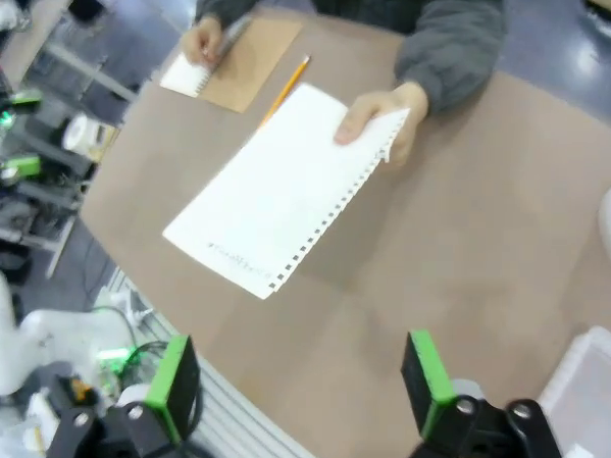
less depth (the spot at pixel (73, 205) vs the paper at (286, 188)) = The paper at (286, 188)
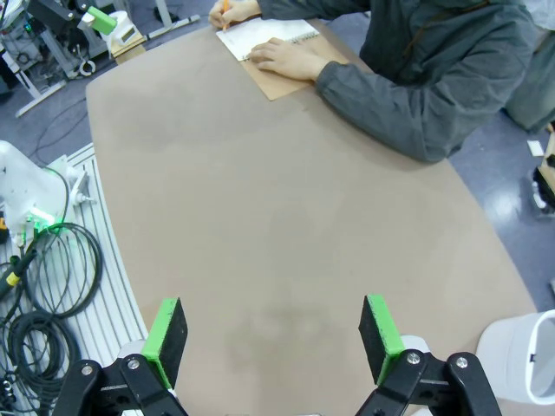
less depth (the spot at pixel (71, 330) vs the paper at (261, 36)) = The spot at pixel (71, 330)
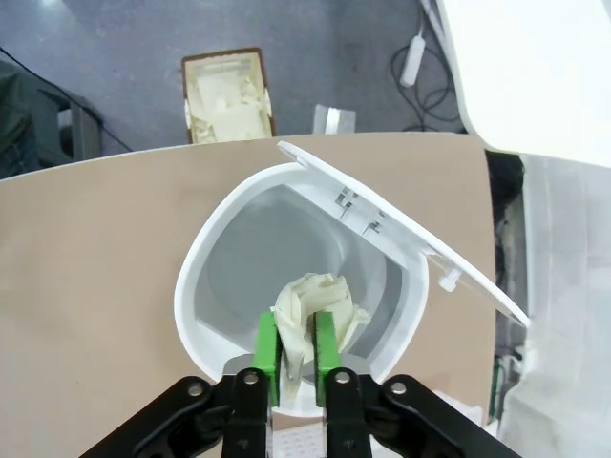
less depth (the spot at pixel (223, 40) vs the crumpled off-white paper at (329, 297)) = The crumpled off-white paper at (329, 297)
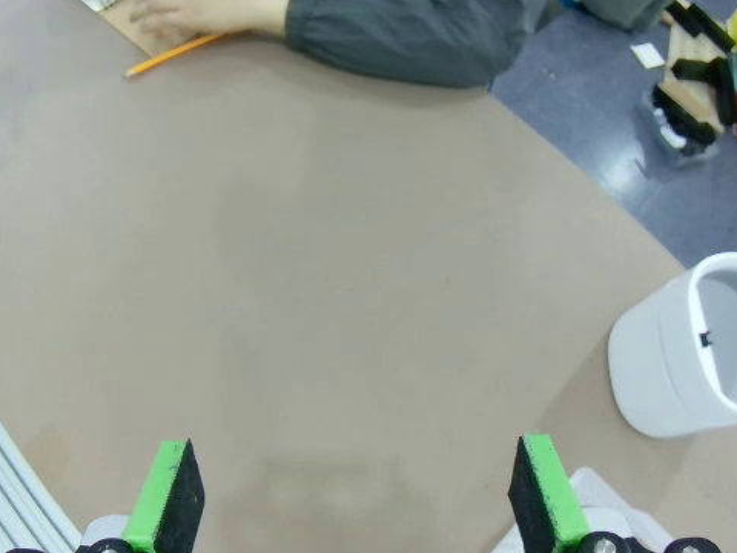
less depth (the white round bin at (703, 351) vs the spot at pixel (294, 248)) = The white round bin at (703, 351)
